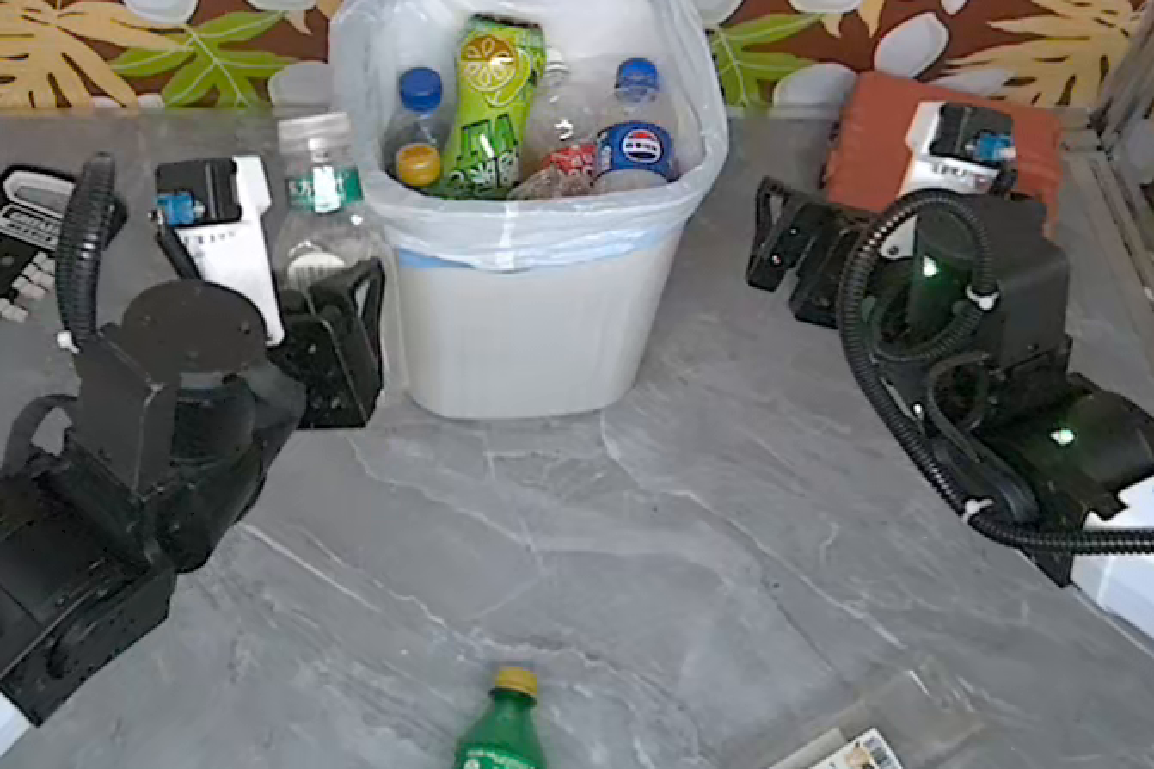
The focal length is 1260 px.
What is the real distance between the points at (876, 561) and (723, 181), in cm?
34.4
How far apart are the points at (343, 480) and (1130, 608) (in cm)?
58.3
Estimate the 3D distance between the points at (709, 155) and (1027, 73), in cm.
60.2
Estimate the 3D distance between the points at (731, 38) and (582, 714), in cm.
63.7
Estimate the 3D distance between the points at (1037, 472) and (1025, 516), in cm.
2.1
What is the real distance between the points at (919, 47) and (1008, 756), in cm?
63.9
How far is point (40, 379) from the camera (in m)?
1.04
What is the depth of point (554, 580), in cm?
93.4
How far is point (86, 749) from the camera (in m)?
0.86
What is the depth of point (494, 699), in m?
0.85
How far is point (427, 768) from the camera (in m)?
0.85
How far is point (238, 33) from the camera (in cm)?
119.1
